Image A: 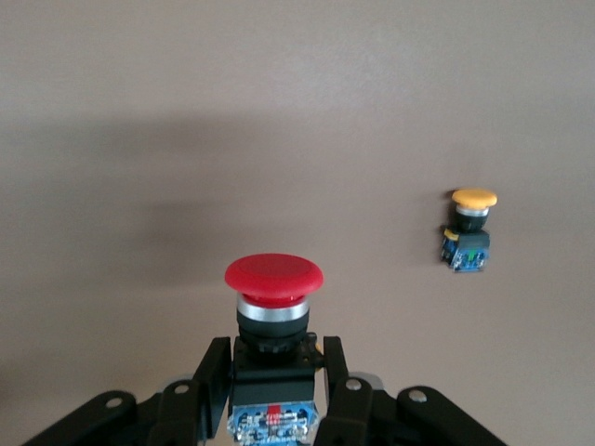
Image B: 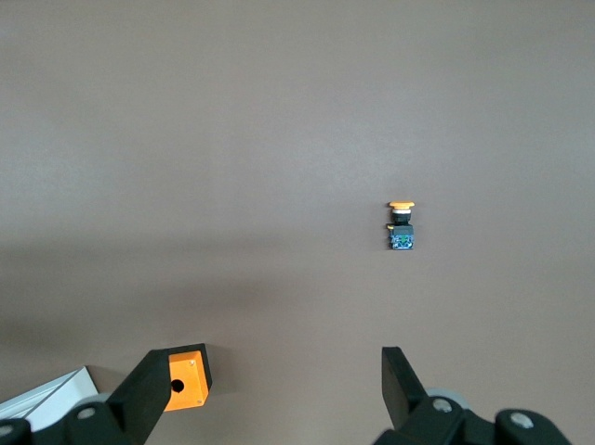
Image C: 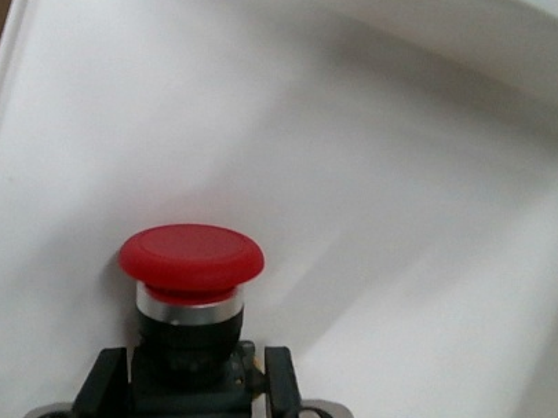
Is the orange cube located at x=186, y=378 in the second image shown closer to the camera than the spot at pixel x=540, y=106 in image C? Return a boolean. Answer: False
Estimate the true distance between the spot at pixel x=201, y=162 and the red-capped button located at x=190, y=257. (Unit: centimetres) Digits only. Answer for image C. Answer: 3.2
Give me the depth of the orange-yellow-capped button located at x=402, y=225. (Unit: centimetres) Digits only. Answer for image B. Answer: 57.5
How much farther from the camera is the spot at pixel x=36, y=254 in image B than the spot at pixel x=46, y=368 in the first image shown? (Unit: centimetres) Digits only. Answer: 23.3
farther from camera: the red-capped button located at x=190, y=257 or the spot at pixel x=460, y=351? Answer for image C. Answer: spot at pixel x=460, y=351
